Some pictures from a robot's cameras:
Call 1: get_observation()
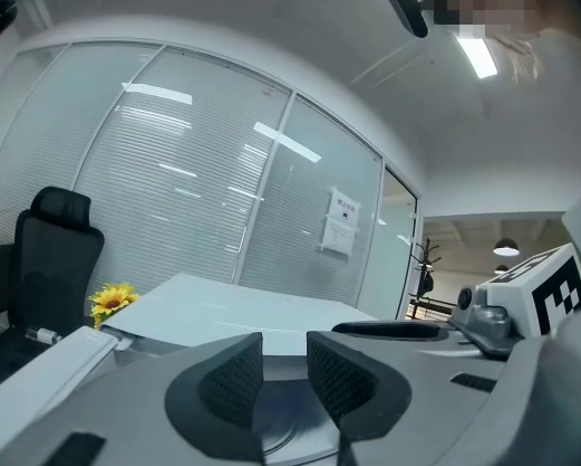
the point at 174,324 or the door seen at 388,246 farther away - the door seen at 388,246
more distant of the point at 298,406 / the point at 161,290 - the point at 298,406
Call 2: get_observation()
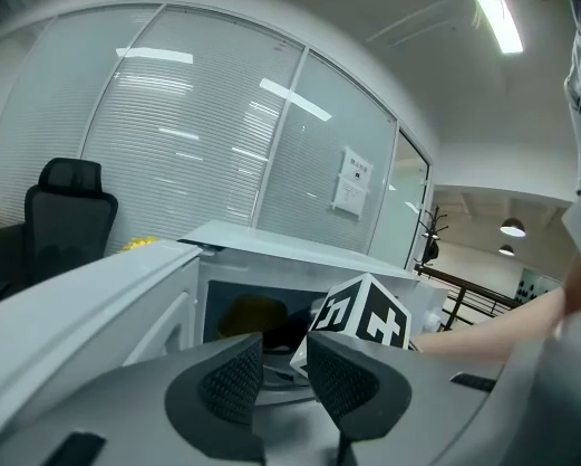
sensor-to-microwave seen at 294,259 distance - 160 millimeters
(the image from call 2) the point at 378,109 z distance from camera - 1288 millimeters
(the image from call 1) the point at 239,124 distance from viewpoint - 947 millimeters
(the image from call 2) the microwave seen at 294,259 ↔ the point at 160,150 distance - 959 millimeters
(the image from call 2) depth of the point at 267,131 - 917 millimeters
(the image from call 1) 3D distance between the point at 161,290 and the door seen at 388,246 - 1898 millimeters
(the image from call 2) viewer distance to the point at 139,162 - 650 millimeters
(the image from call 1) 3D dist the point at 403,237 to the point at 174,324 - 2253 millimeters
